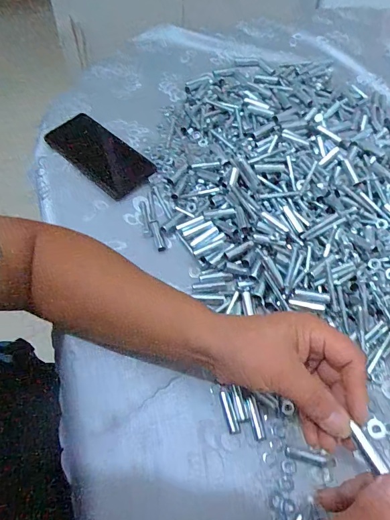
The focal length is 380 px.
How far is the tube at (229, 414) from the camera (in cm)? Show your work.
Edges: (222, 389), (235, 434)
Actual size across the line of sight ≈ 4.7 cm
Apparent size = sqrt((235 - 222)^2 + (434 - 389)^2) = 47 px
Depth = focal length * actual size / apparent size = 380 * 4.7 / 47 = 38.0 cm
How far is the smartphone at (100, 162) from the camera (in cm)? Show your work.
Edges: (62, 123), (140, 186)
Actual size across the line of sight ≈ 14.4 cm
Apparent size = sqrt((140 - 62)^2 + (186 - 123)^2) = 100 px
Depth = focal length * actual size / apparent size = 380 * 14.4 / 100 = 54.7 cm
